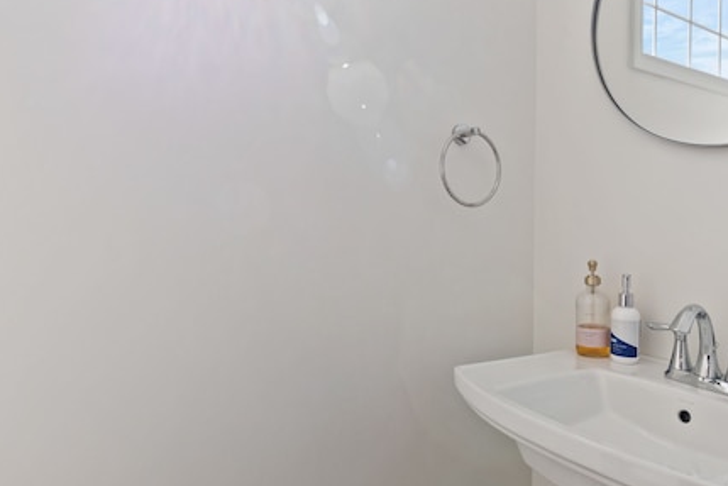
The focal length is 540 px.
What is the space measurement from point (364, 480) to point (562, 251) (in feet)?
2.41

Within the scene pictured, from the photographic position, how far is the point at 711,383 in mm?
935

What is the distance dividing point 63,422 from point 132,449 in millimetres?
121

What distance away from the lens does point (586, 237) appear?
1295 millimetres

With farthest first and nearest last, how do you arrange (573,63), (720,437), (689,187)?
(573,63) → (689,187) → (720,437)

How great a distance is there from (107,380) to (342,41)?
782 mm

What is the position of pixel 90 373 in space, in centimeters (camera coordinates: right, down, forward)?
(-44, 21, 95)

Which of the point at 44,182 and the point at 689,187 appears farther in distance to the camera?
the point at 689,187

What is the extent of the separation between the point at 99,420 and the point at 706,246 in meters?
1.18

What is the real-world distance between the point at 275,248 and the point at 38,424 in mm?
466

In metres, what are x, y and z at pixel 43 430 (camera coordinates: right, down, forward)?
(-0.50, 0.29, 0.92)

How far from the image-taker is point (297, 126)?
1.11 m

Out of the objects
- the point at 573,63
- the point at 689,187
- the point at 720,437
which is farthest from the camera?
the point at 573,63

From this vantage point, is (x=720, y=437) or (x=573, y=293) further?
(x=573, y=293)

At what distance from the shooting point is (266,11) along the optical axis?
1061 mm

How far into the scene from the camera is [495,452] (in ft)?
4.63

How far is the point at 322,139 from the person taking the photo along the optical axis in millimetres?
1136

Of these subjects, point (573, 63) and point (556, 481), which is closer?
point (556, 481)

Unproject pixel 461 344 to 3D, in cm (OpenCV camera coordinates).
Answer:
(25, 25, 134)

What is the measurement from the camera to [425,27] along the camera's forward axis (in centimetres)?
125

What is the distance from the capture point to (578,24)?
130cm

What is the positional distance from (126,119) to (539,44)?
41.6 inches

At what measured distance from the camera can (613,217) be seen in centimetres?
123
